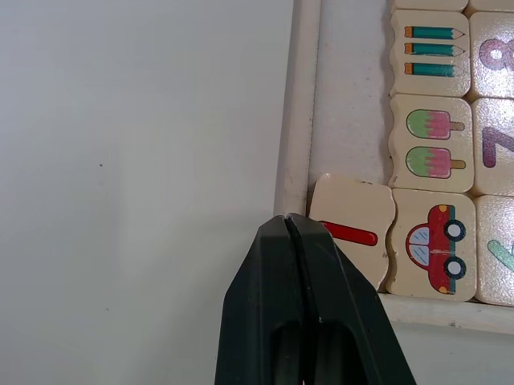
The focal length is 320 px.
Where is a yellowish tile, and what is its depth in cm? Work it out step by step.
Pixel: (432, 237)
Edges: (429, 297), (437, 193)
Span in pixels = sqrt((437 - 429)^2 + (297 - 193)^2) = 104 px
Actual span ≈ 3.4 cm
Depth = focal length * actual span / span in pixels = 320 * 3.4 / 104 = 10.5 cm
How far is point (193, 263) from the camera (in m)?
0.107
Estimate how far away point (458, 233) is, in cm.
10.2
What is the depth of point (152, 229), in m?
0.111
